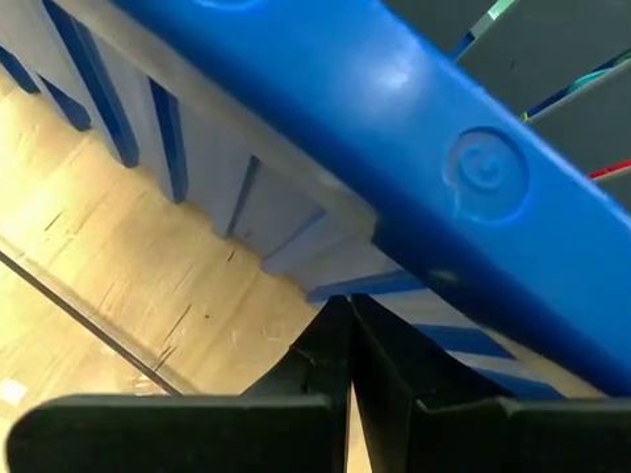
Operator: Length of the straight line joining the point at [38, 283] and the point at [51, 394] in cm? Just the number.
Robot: 5.5
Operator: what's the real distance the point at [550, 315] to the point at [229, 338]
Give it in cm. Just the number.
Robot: 19.1
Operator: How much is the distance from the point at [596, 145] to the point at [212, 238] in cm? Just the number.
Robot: 18.9
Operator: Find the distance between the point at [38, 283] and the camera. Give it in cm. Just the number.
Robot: 21.0
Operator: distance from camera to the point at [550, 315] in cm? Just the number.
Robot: 6.1
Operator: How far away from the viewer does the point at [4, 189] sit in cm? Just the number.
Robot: 21.3
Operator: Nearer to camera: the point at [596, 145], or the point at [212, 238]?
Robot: point at [596, 145]
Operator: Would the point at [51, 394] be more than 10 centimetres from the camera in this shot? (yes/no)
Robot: yes
